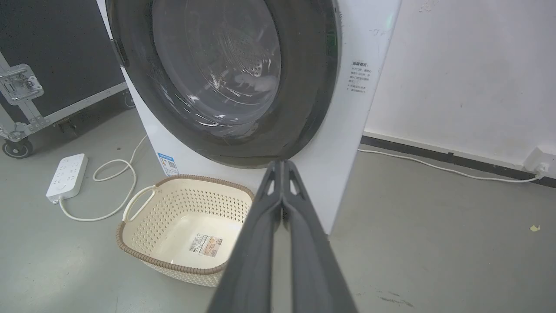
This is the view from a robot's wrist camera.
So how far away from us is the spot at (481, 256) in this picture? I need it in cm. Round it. 57
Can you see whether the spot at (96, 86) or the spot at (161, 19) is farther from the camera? spot at (96, 86)
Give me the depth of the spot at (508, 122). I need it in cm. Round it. 72
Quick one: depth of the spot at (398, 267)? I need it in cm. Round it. 56
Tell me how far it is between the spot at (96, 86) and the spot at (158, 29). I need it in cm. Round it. 86
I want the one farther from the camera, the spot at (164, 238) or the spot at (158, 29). spot at (164, 238)
